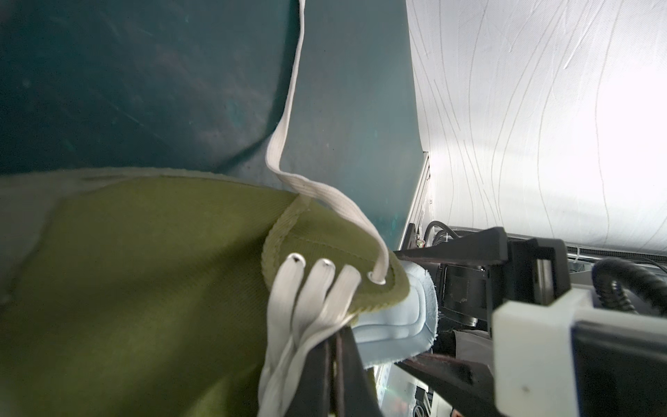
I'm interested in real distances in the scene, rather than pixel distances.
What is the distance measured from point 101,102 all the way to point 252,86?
0.070 metres

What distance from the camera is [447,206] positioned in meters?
0.684

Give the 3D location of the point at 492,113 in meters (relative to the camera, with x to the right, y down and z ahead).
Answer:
(0.325, -0.168, 0.467)

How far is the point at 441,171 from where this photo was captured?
602mm

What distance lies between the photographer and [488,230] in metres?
0.167

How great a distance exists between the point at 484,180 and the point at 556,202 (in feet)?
0.549

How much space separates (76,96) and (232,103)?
0.060m

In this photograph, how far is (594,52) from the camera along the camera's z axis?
35.5 centimetres

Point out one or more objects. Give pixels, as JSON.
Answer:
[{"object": "insole", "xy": [404, 317]}, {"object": "white laces", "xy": [310, 288]}, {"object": "shoe", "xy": [145, 270]}]

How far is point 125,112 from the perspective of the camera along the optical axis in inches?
3.47

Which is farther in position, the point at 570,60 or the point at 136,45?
the point at 570,60

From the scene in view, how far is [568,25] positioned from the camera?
34.5 centimetres

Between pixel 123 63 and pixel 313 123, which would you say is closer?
pixel 123 63

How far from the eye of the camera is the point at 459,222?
713 mm

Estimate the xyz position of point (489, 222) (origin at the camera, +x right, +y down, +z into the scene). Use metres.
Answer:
(0.458, 0.053, 0.672)

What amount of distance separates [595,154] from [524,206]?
0.566 feet

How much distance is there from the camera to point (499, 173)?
0.555 meters

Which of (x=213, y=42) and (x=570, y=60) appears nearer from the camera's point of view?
(x=213, y=42)
